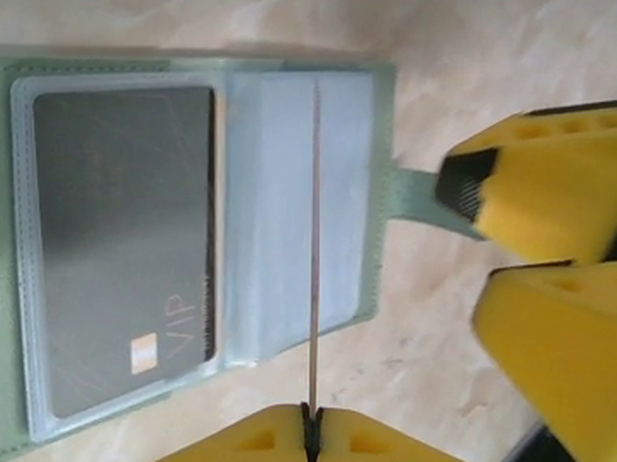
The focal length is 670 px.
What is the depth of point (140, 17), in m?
0.179
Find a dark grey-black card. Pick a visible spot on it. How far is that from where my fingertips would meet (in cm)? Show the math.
Where the fingertips would meet: at (314, 444), depth ~ 9.4 cm
Dark grey-black card: at (124, 157), depth ~ 17.8 cm
Forward = object depth - fingertip depth = 17.8 - 9.4 = 8.4 cm
Right of the fingertips ~ -5.0 cm
Down from the fingertips ~ -4.6 cm
Total distance = sqrt(forward**2 + right**2 + down**2) = sqrt(8.4**2 + (-5.0)**2 + (-4.6)**2) = 10.8 cm
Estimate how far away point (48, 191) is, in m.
0.163
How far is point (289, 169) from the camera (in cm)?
22.3
